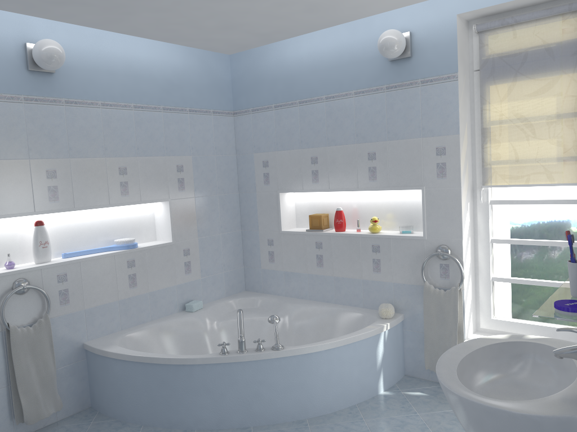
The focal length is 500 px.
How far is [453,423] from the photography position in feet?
9.41

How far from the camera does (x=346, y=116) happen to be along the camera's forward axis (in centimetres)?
364

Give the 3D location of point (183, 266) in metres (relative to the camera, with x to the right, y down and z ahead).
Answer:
(-0.83, 0.40, 3.95)

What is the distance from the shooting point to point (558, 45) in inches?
114

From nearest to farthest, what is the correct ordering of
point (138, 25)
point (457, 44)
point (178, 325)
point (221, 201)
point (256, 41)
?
1. point (138, 25)
2. point (457, 44)
3. point (256, 41)
4. point (178, 325)
5. point (221, 201)

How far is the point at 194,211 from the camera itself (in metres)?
4.03

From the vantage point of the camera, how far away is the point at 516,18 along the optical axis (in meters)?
2.98

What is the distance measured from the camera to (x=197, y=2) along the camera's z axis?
8.49 feet

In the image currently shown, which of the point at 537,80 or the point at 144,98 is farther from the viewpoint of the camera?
the point at 144,98

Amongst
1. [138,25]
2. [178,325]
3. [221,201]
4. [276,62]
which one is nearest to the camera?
[138,25]

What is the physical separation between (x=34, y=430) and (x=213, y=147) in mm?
2390

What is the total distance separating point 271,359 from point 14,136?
6.61ft

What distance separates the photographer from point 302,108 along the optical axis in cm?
389

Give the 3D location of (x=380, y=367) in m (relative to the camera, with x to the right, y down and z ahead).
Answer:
(0.60, 1.00, 3.30)

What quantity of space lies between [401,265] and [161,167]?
1.91 meters

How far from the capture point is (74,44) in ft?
10.6

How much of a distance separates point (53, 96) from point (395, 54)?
218 centimetres

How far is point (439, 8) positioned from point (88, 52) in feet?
7.52

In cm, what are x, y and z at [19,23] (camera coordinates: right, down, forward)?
(-160, -115, 298)

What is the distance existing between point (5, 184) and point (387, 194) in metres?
2.52

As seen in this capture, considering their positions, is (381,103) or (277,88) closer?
(381,103)

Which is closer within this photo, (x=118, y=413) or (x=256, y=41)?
(x=118, y=413)

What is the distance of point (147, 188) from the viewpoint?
3.68m
